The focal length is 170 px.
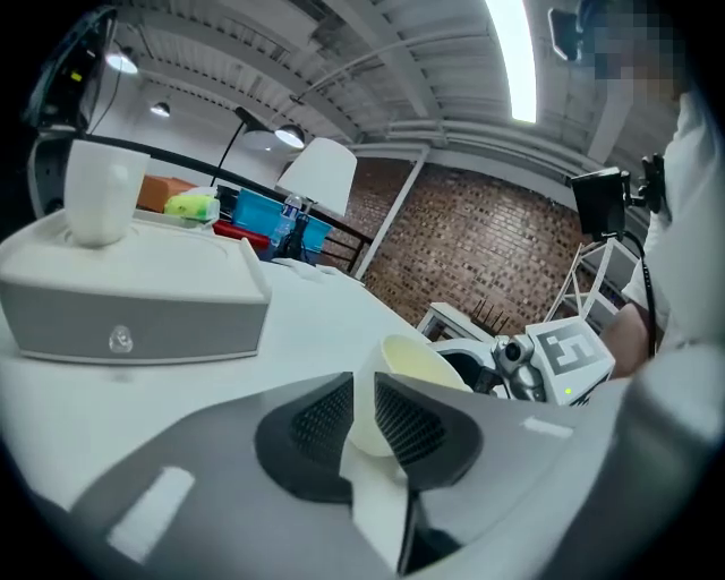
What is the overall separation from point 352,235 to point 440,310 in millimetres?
1544

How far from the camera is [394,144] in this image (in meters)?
2.21

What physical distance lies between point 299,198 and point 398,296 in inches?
70.21

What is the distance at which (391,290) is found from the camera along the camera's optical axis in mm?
2211

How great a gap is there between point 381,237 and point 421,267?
2.377 ft

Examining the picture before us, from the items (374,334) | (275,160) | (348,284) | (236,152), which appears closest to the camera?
(374,334)

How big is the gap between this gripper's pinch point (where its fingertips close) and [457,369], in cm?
11.6

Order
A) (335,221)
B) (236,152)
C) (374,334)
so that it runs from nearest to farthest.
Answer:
(374,334), (335,221), (236,152)

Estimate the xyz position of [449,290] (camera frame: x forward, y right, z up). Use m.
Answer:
(1.801, 0.965, -0.003)

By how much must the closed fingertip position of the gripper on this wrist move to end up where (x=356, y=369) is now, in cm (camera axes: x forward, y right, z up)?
(10.9, -1.7, -5.4)

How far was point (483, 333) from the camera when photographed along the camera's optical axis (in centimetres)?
115.9

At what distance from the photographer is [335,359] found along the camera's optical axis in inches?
8.54

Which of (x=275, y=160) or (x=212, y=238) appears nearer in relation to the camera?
(x=212, y=238)

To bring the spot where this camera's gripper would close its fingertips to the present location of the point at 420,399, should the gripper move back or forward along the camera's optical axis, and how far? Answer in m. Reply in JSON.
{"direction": "back", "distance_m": 0.039}

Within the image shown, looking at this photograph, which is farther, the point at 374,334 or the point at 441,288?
the point at 441,288

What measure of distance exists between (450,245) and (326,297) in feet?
6.17

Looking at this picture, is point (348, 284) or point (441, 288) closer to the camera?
point (348, 284)

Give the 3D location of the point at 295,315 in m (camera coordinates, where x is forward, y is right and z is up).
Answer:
(0.261, -0.108, -0.040)

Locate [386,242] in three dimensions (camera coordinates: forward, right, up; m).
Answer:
(2.293, 0.328, 0.652)

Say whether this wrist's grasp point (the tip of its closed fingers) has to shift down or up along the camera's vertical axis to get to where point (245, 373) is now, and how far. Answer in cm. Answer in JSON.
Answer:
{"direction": "down", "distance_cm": 2.5}

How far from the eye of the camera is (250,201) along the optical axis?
518 millimetres

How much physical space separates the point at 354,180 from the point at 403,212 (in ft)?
4.39

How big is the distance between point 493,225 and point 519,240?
0.32m

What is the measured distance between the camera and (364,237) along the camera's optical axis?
7.652ft

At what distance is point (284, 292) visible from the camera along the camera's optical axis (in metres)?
0.31

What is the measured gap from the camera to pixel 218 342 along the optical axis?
11.9 centimetres

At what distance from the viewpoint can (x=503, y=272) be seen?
1473mm
